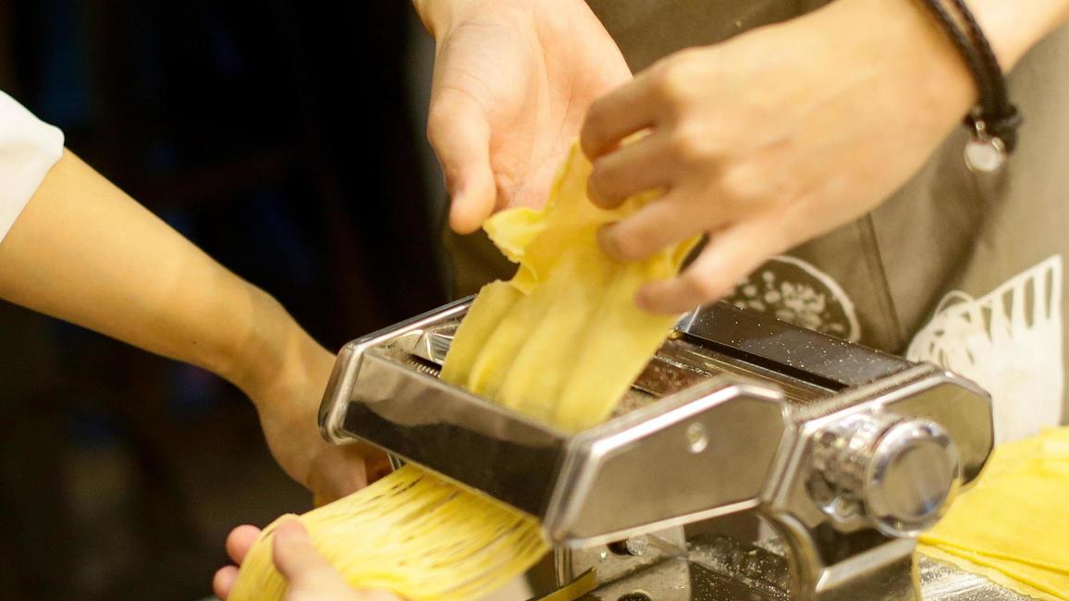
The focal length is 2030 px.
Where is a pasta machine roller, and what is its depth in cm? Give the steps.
Pixel: (711, 486)
Edges: (325, 405), (924, 527)
Apparent span = √((924 − 325)² + (527 − 405)²) = 611 px
Actual span ≈ 22.6 cm
Depth = focal length × actual span ÷ apparent span = 2030 × 22.6 ÷ 611 = 75.1 cm
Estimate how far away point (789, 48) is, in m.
0.74
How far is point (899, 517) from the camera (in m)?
0.73
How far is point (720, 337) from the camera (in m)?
0.84
